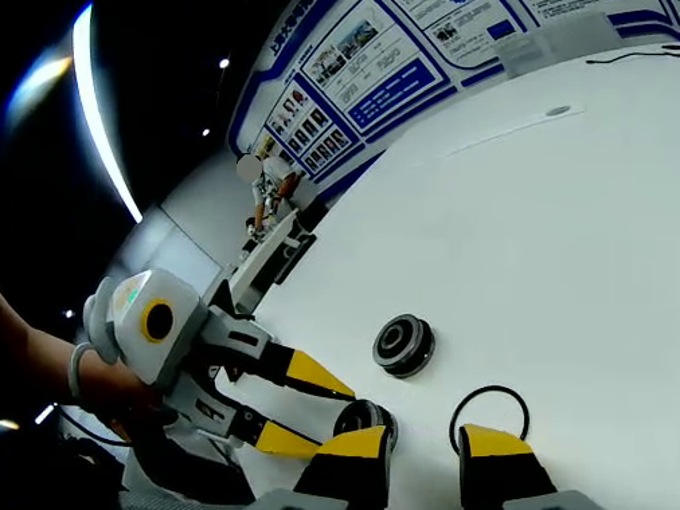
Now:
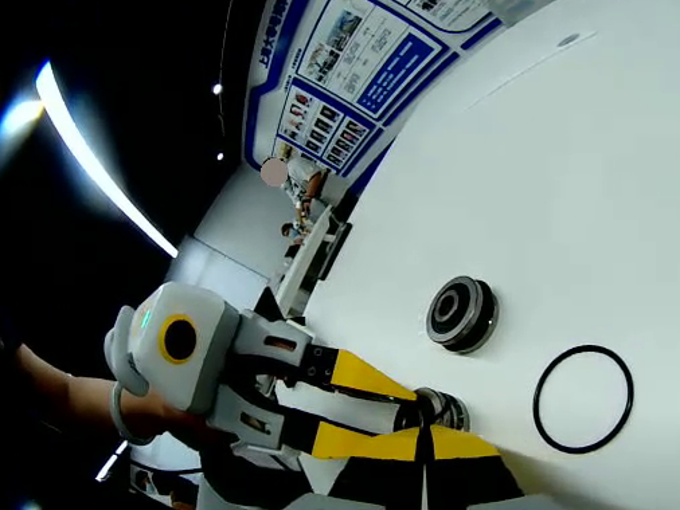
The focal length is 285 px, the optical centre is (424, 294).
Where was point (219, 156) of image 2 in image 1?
[205, 131]
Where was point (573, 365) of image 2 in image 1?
[484, 399]
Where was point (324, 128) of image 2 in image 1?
[310, 130]
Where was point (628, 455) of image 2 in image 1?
hidden
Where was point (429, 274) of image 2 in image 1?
[381, 304]
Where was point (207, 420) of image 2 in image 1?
[165, 398]
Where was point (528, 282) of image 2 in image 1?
[462, 329]
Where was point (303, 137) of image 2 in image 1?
[288, 134]
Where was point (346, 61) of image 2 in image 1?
[350, 69]
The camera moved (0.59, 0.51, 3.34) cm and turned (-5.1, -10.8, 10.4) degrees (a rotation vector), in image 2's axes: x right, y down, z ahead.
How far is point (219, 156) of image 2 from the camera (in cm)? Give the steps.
In image 1: (205, 131)
Lens distortion: too large to triangulate
Depth by eye ≈ 309.0 cm
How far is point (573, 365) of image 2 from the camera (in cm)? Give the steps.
In image 1: (484, 399)
Lens distortion: too large to triangulate
Depth by eye ≈ 10.3 cm
